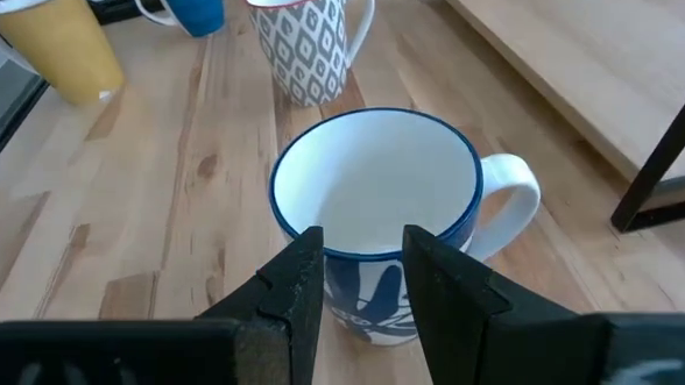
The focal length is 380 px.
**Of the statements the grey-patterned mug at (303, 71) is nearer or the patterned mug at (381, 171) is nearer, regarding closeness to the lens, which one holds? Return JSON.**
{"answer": "the patterned mug is nearer"}

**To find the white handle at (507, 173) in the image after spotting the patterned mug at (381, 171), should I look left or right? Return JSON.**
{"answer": "right"}

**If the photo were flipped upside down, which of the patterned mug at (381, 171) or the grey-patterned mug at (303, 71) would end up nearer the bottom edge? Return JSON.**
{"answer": "the grey-patterned mug"}

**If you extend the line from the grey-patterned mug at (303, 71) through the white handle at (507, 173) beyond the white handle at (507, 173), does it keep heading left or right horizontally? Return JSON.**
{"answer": "right"}

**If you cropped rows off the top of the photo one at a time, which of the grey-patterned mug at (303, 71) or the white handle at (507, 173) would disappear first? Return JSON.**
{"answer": "the grey-patterned mug"}

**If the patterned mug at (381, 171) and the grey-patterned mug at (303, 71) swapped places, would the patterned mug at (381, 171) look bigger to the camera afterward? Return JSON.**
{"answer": "no"}

